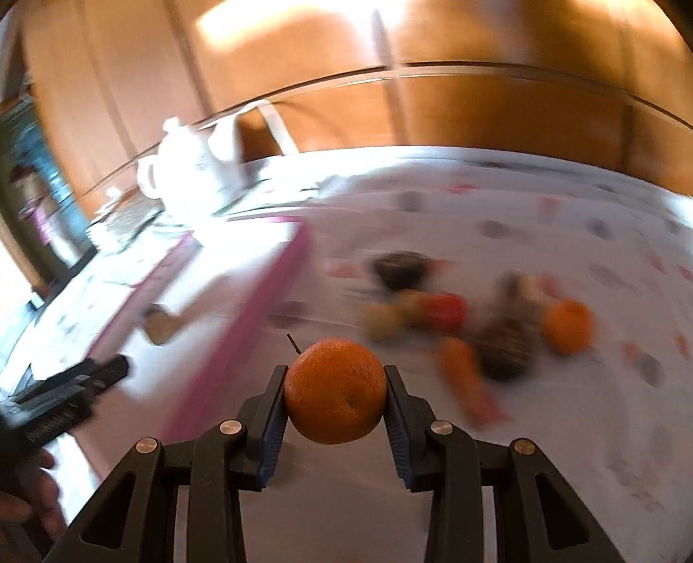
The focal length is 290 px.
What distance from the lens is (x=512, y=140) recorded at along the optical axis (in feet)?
1.132

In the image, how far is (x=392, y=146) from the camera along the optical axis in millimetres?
433

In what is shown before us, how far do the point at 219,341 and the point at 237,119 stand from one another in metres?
0.481

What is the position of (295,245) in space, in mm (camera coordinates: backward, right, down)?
(-277, -50, -35)

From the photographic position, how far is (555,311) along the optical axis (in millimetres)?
153

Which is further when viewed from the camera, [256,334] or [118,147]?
[118,147]

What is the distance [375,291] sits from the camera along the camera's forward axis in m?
0.233

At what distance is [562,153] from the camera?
0.318 metres

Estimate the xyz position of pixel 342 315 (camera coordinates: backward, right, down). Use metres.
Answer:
(-0.220, -0.003, 0.026)

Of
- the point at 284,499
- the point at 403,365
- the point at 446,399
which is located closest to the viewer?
the point at 284,499

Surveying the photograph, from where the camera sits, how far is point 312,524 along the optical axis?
0.110 m

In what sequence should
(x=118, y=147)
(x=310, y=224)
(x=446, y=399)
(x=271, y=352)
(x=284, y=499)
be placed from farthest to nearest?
(x=118, y=147)
(x=310, y=224)
(x=271, y=352)
(x=446, y=399)
(x=284, y=499)

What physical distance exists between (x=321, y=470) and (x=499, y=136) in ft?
1.515

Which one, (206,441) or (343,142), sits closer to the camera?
(206,441)

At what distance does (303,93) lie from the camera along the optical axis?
1.337ft

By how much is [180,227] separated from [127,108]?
483 mm

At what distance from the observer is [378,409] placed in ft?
0.324

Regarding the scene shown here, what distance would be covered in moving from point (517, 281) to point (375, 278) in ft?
0.385

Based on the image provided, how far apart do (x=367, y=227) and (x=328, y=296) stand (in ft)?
0.324

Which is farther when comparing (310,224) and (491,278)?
(310,224)

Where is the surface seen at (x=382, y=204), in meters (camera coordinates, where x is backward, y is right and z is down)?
(-0.320, 0.041, -0.088)

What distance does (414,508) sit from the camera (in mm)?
110

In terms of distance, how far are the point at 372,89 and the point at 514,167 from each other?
0.801 feet
